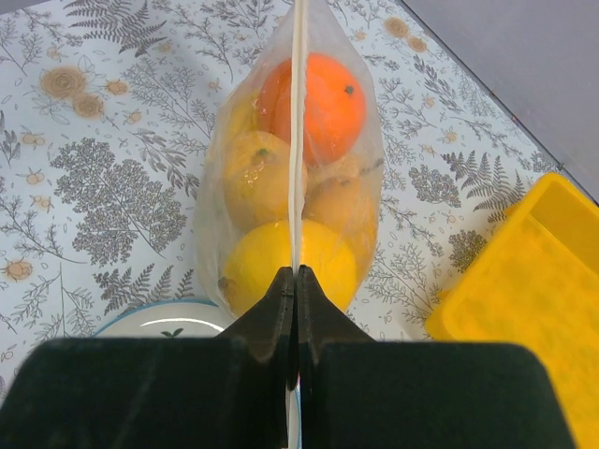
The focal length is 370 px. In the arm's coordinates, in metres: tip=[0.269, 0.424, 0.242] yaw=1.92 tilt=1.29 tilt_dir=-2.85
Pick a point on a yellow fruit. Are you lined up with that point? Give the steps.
Yellow fruit: pixel (256, 156)
Going straight down, the gripper lands at: (255, 339)
Offset right in the picture ≈ -0.017 m
Offset up in the picture ≈ 0.089 m
Picture right, in the arm's axes = (cos(yaw), sin(yaw)) = (cos(1.92), sin(1.92)) = (-0.342, 0.940)
Picture up, in the arm's axes = (-sin(yaw), cos(yaw)) = (-0.940, -0.342)
Move = offset right × picture right + offset up × picture up = -0.017 × (-0.342, 0.940) + 0.089 × (-0.940, -0.342) = (-0.078, -0.046) m
Target = tip + move = (0.269, 0.424) + (-0.078, -0.046) = (0.191, 0.378) m
Length of the move = √((-0.078)² + (-0.046)²) = 0.091 m
Lined up (within 0.02 m)? 0.091 ≥ 0.02, so no
